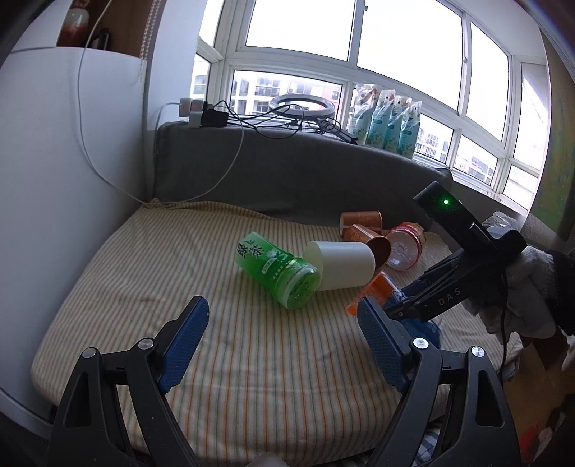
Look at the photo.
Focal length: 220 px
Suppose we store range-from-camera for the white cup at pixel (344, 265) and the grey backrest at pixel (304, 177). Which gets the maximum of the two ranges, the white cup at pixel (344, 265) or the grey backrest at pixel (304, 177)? The grey backrest.
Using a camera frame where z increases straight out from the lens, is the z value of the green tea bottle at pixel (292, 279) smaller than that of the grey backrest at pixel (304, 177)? Yes.
